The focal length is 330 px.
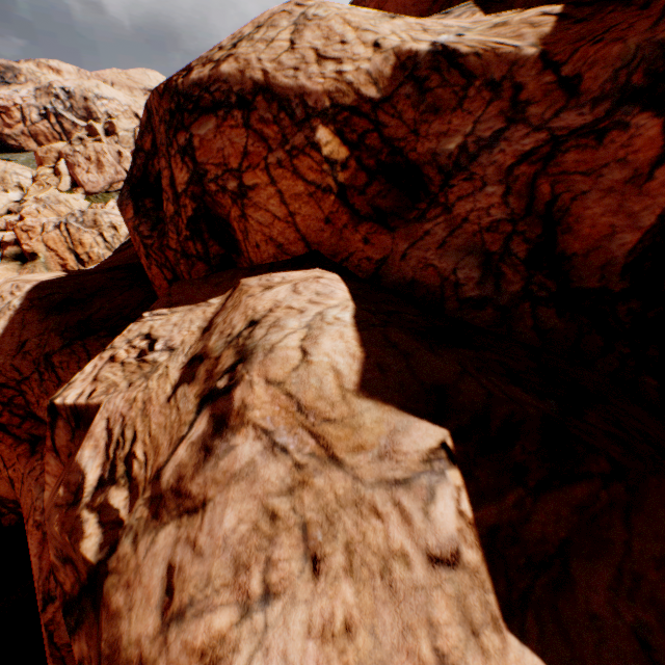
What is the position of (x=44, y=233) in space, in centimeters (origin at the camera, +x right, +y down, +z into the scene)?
(-3209, -1104, 3700)

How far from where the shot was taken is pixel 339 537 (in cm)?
389

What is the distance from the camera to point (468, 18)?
1066 centimetres

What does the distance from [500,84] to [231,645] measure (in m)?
10.6

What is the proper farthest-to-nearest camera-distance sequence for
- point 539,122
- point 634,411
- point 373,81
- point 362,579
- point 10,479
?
point 10,479
point 373,81
point 539,122
point 634,411
point 362,579

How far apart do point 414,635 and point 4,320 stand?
59.4 ft

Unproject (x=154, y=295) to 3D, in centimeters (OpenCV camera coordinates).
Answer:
(-809, -167, 1509)

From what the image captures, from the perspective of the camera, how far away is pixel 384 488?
4121 millimetres

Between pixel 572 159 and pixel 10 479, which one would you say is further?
pixel 10 479

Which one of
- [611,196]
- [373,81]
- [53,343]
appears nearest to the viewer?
[611,196]

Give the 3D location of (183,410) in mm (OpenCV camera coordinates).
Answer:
(-2628, 1382, 5859)

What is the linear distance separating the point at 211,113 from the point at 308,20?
142 inches

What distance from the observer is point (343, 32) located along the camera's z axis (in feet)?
27.5

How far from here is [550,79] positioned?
690 centimetres

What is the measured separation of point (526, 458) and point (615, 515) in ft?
3.28

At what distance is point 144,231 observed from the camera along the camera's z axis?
12.4m

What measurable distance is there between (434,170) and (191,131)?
21.8 ft

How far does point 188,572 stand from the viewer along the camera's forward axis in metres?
4.02

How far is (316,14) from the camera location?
8891 mm

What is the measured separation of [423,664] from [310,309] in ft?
16.5

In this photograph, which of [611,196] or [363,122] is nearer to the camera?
[611,196]

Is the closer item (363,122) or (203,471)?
(203,471)

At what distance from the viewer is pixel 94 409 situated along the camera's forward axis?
22.5ft
